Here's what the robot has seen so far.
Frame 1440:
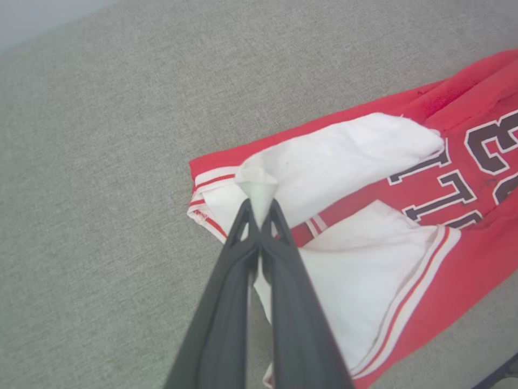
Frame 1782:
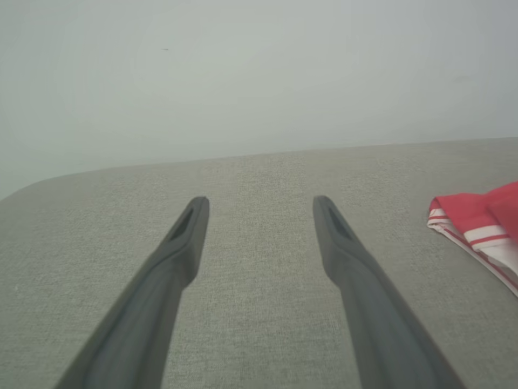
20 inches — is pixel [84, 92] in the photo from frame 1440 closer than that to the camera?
Yes
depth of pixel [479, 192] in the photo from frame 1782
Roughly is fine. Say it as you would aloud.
Twelve inches
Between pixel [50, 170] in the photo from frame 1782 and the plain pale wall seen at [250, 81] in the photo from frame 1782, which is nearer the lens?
The plain pale wall seen at [250, 81] in the photo from frame 1782
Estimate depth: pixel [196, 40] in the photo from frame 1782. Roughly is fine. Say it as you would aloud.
Twenty-one inches
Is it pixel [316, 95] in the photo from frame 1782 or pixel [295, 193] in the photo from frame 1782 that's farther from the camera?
Pixel [316, 95] in the photo from frame 1782
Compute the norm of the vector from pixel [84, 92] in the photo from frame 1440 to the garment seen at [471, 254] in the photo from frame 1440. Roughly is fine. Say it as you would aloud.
Fourteen inches
